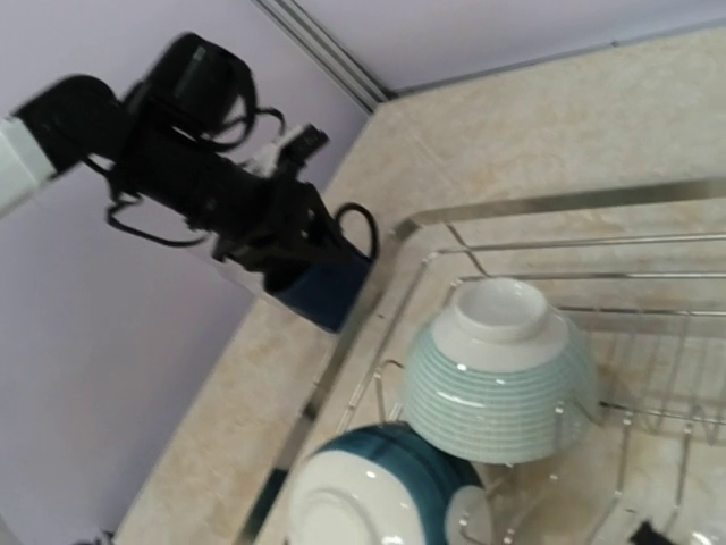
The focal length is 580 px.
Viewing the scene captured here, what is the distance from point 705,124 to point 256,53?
0.592 m

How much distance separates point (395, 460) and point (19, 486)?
0.582m

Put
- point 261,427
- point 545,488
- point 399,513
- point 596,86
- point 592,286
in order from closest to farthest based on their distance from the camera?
1. point 399,513
2. point 545,488
3. point 592,286
4. point 596,86
5. point 261,427

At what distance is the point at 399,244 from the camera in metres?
0.389

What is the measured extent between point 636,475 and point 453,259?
0.263 meters

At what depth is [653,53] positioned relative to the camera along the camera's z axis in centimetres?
47.1

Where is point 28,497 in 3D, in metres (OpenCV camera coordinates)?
(-0.405, 0.277, 0.630)

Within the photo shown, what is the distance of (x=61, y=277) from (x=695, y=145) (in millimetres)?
664

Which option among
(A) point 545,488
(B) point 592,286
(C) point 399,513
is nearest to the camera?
(C) point 399,513

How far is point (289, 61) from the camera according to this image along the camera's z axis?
807 mm

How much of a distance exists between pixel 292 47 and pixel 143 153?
47.0 centimetres

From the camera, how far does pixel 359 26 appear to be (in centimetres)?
76.1

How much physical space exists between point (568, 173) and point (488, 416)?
279mm

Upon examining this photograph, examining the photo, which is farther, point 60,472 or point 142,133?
point 60,472

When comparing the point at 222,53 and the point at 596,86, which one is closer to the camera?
the point at 222,53

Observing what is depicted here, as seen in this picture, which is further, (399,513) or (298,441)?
(298,441)

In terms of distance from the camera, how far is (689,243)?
34.7cm

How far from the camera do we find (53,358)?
0.644 metres

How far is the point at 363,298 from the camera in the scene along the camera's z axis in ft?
1.220

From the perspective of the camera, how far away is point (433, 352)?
0.954 feet

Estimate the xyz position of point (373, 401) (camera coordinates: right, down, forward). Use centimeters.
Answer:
(1.4, 10.8, 47.9)

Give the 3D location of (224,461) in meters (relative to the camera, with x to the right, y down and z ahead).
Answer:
(-0.140, 0.198, 0.583)

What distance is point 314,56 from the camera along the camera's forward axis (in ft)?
2.690
